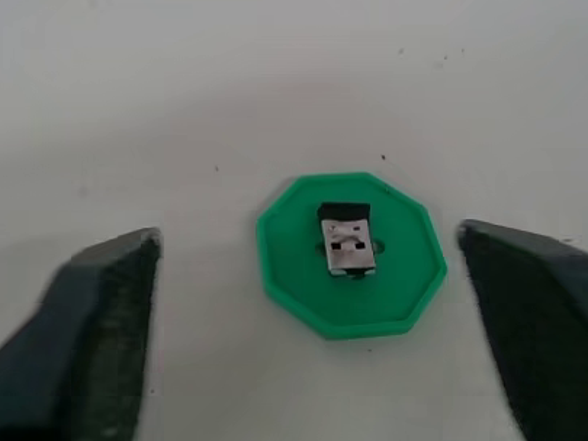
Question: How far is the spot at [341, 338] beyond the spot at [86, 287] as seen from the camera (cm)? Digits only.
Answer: 6.9

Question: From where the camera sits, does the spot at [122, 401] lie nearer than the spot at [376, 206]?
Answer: Yes

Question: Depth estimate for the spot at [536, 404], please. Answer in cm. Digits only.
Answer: 7.7

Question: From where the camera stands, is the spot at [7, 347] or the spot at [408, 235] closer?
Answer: spot at [7, 347]

